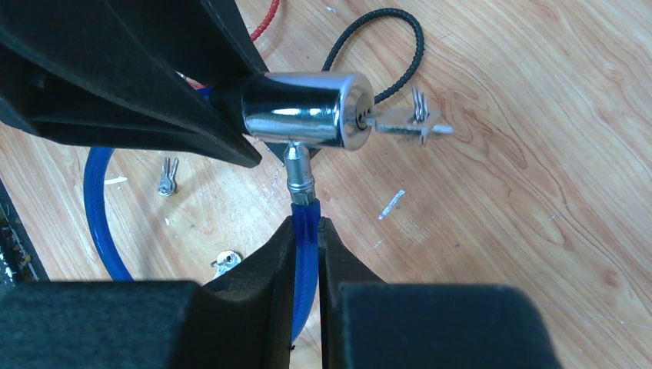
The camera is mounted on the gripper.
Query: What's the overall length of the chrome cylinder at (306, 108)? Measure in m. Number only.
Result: 0.044
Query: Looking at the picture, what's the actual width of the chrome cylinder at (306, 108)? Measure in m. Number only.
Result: 0.023
